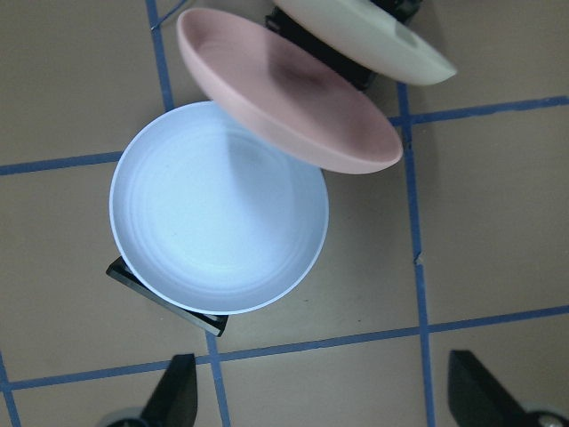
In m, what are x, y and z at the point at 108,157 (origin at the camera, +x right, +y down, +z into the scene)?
(-0.184, -0.059, 0.427)

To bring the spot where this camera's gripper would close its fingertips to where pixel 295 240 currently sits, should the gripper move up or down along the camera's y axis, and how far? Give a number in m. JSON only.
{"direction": "up", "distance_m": 0.032}

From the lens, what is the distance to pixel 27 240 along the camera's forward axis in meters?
0.43

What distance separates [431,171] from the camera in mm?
449

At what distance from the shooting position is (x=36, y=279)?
0.44 meters

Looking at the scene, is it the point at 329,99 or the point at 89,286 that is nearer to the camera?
the point at 329,99

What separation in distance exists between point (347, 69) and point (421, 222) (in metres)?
0.18

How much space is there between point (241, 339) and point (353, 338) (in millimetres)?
128

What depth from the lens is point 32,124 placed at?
417 millimetres

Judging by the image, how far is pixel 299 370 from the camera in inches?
18.80

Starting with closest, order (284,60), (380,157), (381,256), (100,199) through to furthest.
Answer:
(380,157) < (284,60) < (100,199) < (381,256)

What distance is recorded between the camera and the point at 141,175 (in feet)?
1.27

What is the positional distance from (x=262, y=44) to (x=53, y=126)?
23.1cm

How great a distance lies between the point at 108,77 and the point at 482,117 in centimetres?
39.2

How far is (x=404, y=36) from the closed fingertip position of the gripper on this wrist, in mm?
234

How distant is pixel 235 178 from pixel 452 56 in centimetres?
25.9

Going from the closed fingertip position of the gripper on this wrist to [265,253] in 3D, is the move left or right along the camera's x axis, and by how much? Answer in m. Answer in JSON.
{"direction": "left", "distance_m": 0.034}

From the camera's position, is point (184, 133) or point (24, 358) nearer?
point (184, 133)

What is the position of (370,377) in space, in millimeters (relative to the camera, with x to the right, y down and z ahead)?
(98, 191, 484)

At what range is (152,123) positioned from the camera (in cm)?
37.3

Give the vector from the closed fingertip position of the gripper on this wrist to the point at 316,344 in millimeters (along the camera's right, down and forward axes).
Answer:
(22, 91, 313)

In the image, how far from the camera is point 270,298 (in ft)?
1.27

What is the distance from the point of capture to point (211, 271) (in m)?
0.41

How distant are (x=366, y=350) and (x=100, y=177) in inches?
13.84

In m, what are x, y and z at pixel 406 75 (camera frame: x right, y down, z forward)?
(0.089, -0.104, 0.306)

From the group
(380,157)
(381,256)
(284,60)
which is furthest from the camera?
(381,256)

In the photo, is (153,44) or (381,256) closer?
(153,44)
